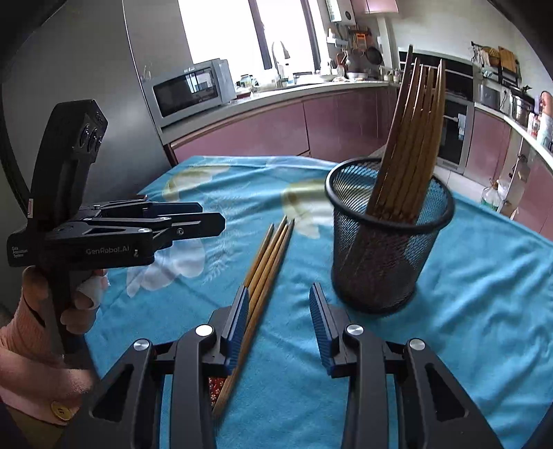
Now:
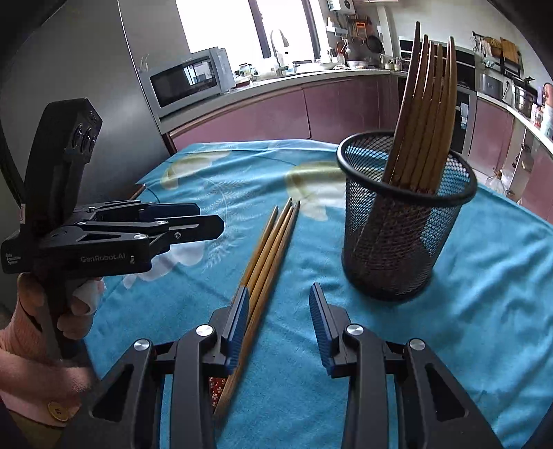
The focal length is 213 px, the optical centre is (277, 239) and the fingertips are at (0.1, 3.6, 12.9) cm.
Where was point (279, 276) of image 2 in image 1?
[273, 290]
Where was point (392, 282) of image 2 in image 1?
[375, 299]
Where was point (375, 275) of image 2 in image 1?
[361, 291]
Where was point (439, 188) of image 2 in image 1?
[421, 212]
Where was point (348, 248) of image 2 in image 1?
[336, 266]
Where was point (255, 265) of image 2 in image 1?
[251, 279]
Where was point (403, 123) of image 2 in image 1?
[390, 150]
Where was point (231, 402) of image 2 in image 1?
[227, 402]
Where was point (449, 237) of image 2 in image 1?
[429, 257]
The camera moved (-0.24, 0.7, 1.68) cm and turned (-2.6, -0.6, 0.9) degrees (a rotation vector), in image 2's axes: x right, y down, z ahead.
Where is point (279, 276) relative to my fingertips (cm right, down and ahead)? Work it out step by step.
In image 1: (273, 290)
Lens distortion: small
Corrected for the turn = (273, 290) rotated by (2.6, 0.6, -0.9) degrees = (276, 280)
Parallax in y = 280 - 276 = 4 px, too small to triangulate
Estimated depth ≈ 18.0 cm
Right of the camera = (x - centre x) × depth / focal length = (279 - 277) × 18.0 / 213 = 0.2 cm
Down from the camera = (y - centre y) × depth / focal length = (276 - 239) × 18.0 / 213 = 3.1 cm
Offset = (right, down, depth) - fingertips = (0.2, 3.1, 18.0) - (0.1, 3.6, 12.9) = (0.1, -0.5, 5.1) cm
Is that point where the fingertips would close? no
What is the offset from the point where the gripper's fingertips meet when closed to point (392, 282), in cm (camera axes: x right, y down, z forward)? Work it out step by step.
In image 1: (375, 299)
Lens distortion: too large to triangulate
Estimated depth ≈ 13.0 cm
Right of the camera ≈ 7.9 cm
Down from the camera ≈ 3.0 cm
Offset = (right, down, depth) - fingertips = (7.9, 3.0, 13.0) - (0.1, 3.6, 12.9) = (7.8, -0.6, 0.1) cm
Is that point where the fingertips would close? no
